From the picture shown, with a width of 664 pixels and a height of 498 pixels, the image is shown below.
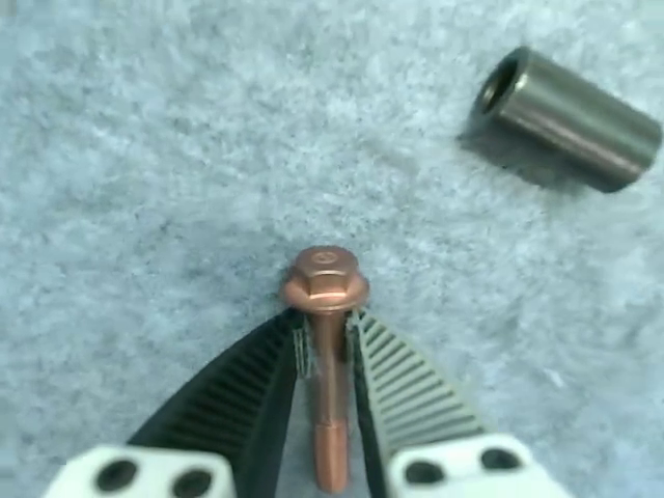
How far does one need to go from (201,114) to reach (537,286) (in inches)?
3.68

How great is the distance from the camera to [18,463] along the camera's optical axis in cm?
13.3

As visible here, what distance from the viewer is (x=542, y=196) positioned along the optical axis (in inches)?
4.52

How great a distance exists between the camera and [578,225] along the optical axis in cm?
11.7

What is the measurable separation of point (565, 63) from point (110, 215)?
0.366ft

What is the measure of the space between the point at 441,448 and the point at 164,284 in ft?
0.253

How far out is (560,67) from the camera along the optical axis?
94mm

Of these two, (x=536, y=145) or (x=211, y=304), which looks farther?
(x=211, y=304)

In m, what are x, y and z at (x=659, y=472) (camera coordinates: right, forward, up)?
(0.099, 0.141, -0.068)

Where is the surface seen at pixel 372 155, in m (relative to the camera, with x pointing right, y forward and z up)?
(0.010, 0.110, 0.022)

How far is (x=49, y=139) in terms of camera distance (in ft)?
0.352

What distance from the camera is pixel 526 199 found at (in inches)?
4.52

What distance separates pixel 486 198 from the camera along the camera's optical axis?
114 millimetres

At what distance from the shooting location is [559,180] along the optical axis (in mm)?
114

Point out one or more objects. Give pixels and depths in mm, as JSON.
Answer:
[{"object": "loose black sleeve", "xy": [565, 116], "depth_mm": 94}, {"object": "copper bolt", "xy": [324, 281], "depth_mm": 104}]

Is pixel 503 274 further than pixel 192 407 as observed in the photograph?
Yes

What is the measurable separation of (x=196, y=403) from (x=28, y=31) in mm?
87
